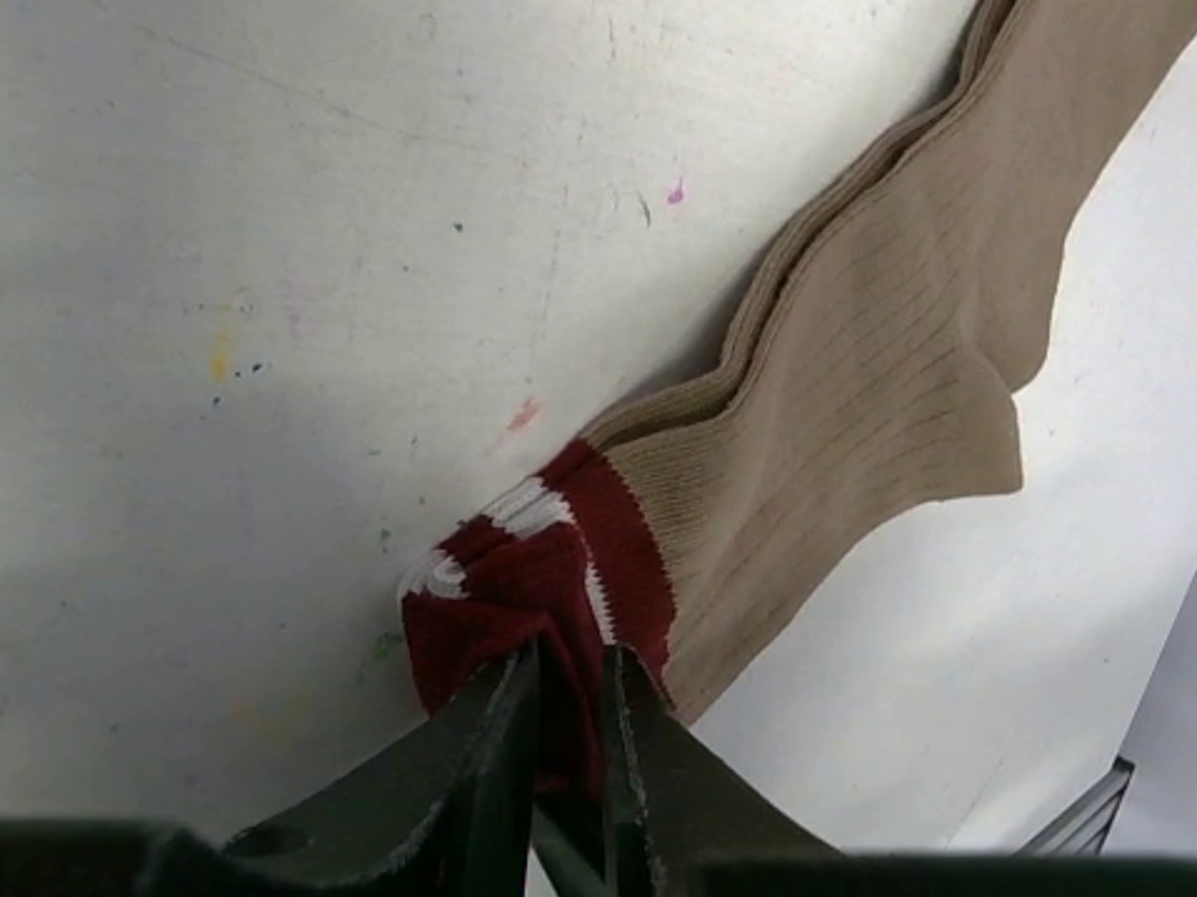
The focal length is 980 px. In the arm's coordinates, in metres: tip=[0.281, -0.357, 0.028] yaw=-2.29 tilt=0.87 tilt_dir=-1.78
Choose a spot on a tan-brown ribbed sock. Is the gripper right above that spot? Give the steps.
Tan-brown ribbed sock: pixel (890, 328)
Where the gripper would land: (555, 655)
Error right in the image ~ 0.096 m
Error up in the image ~ 0.031 m
Image right, in the arm's axes = (cos(yaw), sin(yaw)) = (cos(-2.29), sin(-2.29)) = (-0.659, -0.752)
Image up, in the arm's axes = (-sin(yaw), cos(yaw)) = (0.752, -0.659)
Move = error right * image right + error up * image up = 0.096 * (-0.659, -0.752) + 0.031 * (0.752, -0.659) = (-0.040, -0.093) m
New position = tip + move = (0.281, -0.357) + (-0.040, -0.093) = (0.241, -0.450) m
Length of the move = sqrt((-0.040)**2 + (-0.093)**2) = 0.101 m
Lined up (within 0.02 m)? 0.101 >= 0.02, so no
